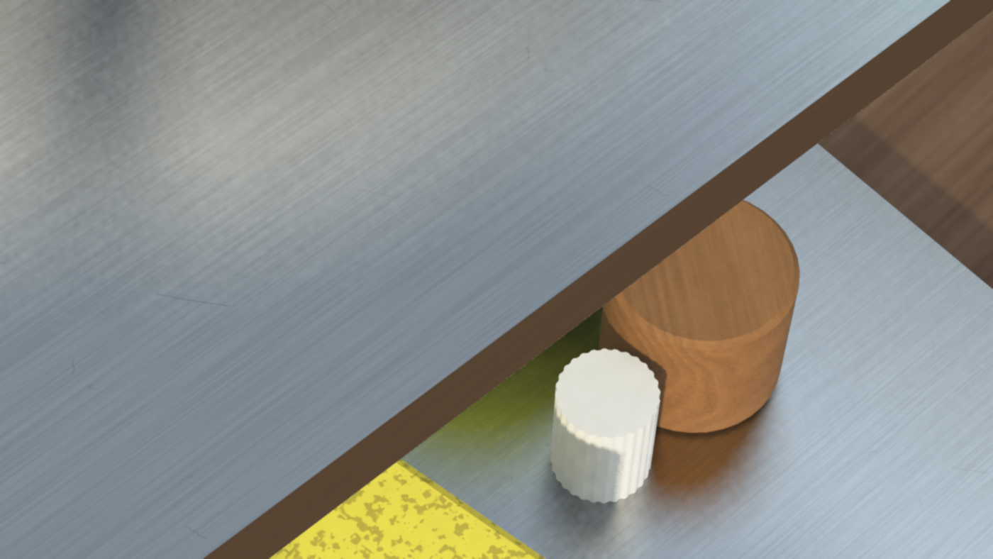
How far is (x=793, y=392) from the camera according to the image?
49.3cm

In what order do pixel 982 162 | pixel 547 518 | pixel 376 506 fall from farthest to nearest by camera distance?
pixel 982 162, pixel 547 518, pixel 376 506

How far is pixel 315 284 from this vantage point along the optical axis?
231 mm

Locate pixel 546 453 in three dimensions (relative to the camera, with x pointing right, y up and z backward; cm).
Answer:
(1.0, -3.4, -48.4)

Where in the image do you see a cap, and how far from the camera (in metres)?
(604, 425), 0.459 metres

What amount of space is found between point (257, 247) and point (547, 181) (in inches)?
1.13

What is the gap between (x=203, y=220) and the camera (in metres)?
0.23

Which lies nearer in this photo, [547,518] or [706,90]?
[706,90]

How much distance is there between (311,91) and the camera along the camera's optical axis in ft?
0.80

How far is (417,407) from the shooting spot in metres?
0.23

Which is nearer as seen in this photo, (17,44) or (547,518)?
(17,44)

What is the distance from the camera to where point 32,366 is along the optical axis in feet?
0.74

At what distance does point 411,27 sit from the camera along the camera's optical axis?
0.25 metres

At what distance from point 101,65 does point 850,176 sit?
0.30 meters

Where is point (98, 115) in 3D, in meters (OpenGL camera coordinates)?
(-0.039, 0.016, -0.242)

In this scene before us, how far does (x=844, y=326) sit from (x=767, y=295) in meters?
0.04

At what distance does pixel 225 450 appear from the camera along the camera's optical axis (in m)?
0.22
